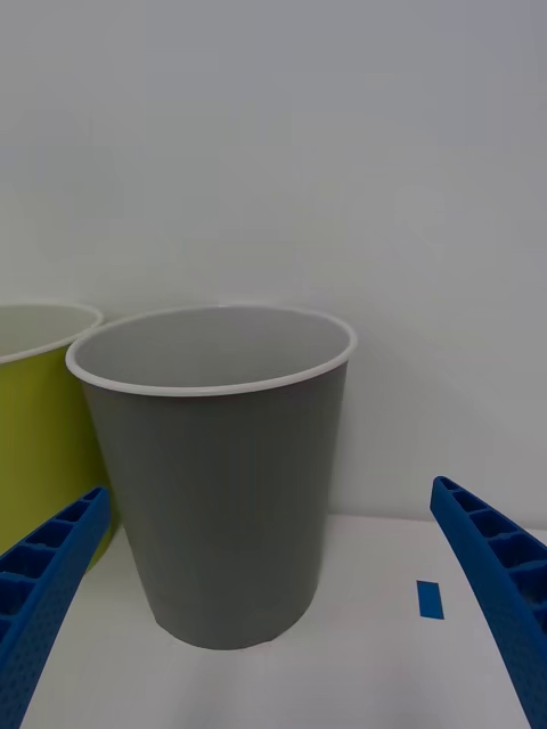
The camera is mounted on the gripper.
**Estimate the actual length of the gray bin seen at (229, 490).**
Taking its longest dimension, the gray bin seen at (229, 490) measures about 28.0 centimeters.

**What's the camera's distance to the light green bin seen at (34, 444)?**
From where the picture was taken, the light green bin seen at (34, 444) is about 33.6 centimeters away.

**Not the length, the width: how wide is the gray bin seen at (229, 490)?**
Edge to edge, the gray bin seen at (229, 490) spans 16.5 centimeters.

